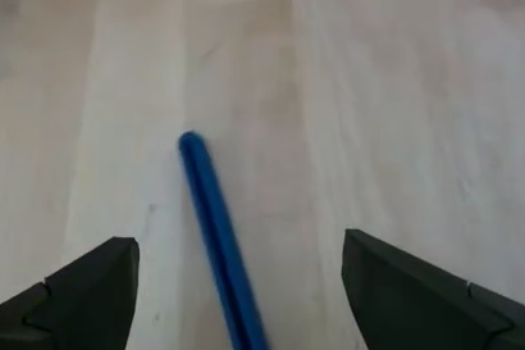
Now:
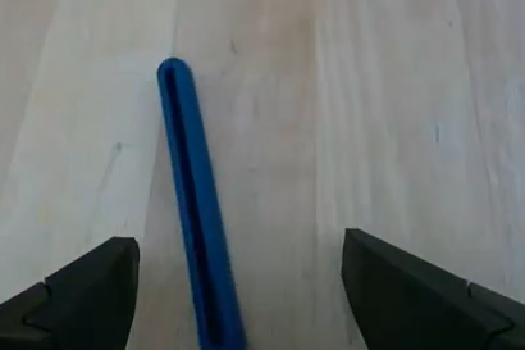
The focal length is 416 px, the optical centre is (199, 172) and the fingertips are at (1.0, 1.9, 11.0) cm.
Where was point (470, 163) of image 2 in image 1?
[440, 192]
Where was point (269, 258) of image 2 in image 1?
[284, 286]
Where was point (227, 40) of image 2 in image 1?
[228, 110]
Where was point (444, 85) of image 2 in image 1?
[413, 130]
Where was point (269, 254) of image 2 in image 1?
[284, 283]
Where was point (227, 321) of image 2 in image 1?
[254, 338]
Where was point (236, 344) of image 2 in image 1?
out of view
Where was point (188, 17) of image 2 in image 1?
[194, 94]
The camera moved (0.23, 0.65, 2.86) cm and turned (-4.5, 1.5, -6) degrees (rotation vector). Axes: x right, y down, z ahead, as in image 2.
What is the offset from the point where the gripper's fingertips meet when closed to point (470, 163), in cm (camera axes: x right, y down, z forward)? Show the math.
Same point in image 1: (440, 192)
Lens distortion: small
Without the rotation = (440, 192) rotated by (4.5, -1.5, 6) degrees = (423, 183)
Shift in x = 423 - 470 = -47 px
Pixels from centre = 423 - 199 = 224 px
Depth = (focal length · move right - pixels from centre · move ahead) / shift = (416 · 0.23 - 224 · 2.86) / (-47) = (95.68 - 640.64) / (-47) = -544.96 / (-47) = 11.6 cm
Right of the camera = (x - centre x) · depth / focal length = (470 - 199) · 11.6 / 416 = 7.6 cm
Down from the camera = (y - centre y) · depth / focal length = (163 - 172) · 11.6 / 416 = -0.3 cm
From the fingertips = (right, down, depth) - fingertips = (7.6, -0.3, 11.6) - (1.0, 1.9, 11.0) = (6.6, -2.2, 0.6) cm
Would closing now pinch that exact spot? no
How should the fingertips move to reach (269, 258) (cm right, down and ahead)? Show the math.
Same point in image 1: (284, 286)
Lens distortion: small
Without the rotation = (284, 286) rotated by (4.5, -1.5, 6) degrees = (261, 259)
Shift in x = 261 - 269 = -8 px, too small to triangulate
Estimated depth ≈ 10.9 cm
Right of the camera = (x - centre x) · depth / focal length = (269 - 199) · 10.9 / 416 = 1.8 cm
Down from the camera = (y - centre y) · depth / focal length = (258 - 172) · 10.9 / 416 = 2.3 cm
From the fingertips = (right, down, depth) - fingertips = (1.8, 2.3, 10.9) - (1.0, 1.9, 11.0) = (0.8, 0.4, -0.1) cm
Would closing now pinch that exact spot? yes
